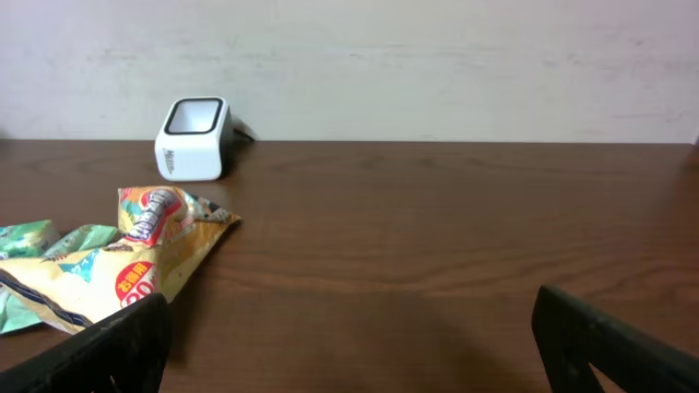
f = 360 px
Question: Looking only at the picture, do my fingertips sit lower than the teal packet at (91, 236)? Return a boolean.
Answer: True.

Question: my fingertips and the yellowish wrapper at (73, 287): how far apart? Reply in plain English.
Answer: Straight-line range from the fingertips to the yellowish wrapper at (73, 287): 22.0 cm.

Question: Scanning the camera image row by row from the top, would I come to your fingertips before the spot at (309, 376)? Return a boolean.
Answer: True.

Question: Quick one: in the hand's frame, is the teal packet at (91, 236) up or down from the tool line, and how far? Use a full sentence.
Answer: For the arm to point straight at the teal packet at (91, 236), its up/down shift in the tool frame is 11.5 cm down.

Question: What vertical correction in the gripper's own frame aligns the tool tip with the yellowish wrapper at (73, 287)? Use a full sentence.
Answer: The gripper's vertical error to the yellowish wrapper at (73, 287), expressed in its own frame, is 7.7 cm down.

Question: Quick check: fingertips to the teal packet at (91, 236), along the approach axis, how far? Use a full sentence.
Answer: The along-axis distance from the fingertips to the teal packet at (91, 236) works out to 23.3 cm.

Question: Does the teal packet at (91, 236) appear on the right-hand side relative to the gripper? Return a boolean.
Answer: false

